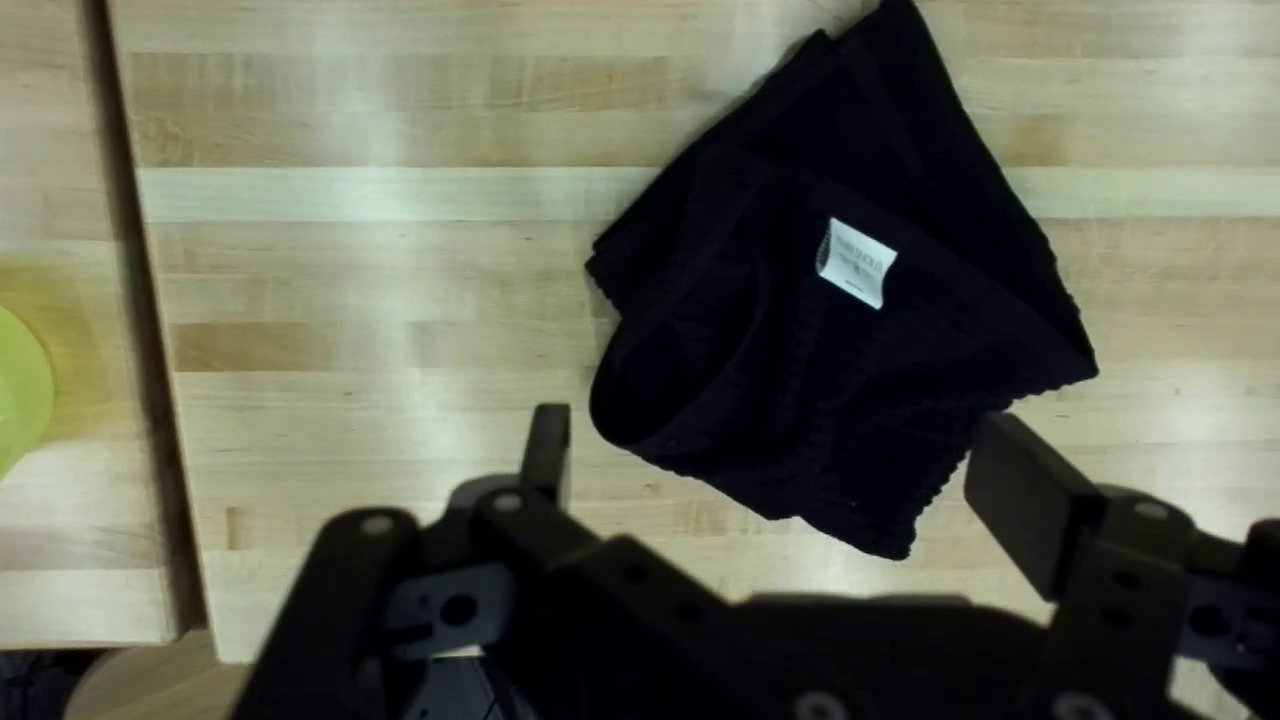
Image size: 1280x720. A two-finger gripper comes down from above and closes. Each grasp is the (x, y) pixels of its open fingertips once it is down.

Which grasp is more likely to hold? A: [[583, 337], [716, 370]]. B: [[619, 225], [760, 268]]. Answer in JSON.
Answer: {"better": "B", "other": "misses"}

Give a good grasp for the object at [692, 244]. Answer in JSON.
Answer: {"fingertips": [[644, 240], [730, 277]]}

